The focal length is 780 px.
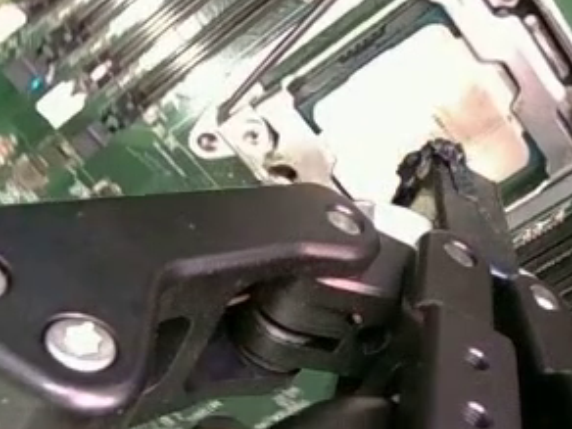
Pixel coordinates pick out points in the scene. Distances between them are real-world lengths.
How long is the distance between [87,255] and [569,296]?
0.521ft

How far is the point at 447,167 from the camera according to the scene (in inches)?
6.35

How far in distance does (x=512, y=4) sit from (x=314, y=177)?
6.4 centimetres

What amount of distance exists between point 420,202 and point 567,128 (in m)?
0.053

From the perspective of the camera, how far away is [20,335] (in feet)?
0.241

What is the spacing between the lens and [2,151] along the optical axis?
21.5 cm

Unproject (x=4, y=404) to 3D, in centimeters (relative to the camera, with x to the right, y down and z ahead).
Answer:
(-2.4, 1.7, 7.1)

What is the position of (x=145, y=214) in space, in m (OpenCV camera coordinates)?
(-0.017, 0.000, 0.098)

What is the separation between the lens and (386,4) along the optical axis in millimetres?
180

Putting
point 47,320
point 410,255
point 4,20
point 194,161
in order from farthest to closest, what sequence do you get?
point 194,161 → point 4,20 → point 410,255 → point 47,320

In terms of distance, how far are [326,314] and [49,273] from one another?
44 millimetres

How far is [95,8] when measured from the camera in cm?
19.0

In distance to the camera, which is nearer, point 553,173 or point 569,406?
point 569,406

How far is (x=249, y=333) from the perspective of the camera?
113 millimetres

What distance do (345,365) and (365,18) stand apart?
9.6cm

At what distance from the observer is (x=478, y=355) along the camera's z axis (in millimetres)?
94

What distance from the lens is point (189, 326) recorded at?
0.101m

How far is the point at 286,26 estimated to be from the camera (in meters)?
0.187

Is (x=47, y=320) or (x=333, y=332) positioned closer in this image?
(x=47, y=320)

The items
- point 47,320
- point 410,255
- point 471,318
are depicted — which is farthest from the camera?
point 410,255

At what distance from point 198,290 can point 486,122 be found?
0.112m

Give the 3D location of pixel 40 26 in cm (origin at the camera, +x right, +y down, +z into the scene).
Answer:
(-5.5, -4.2, 18.7)

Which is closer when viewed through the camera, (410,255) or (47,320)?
(47,320)
